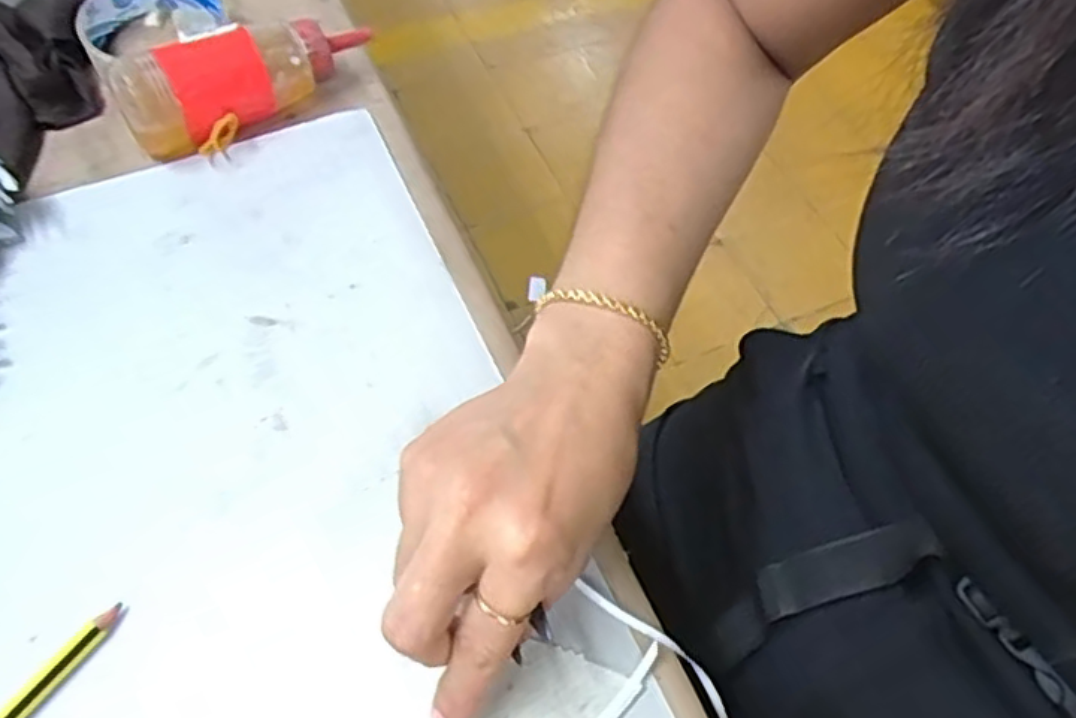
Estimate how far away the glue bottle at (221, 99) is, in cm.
47.1
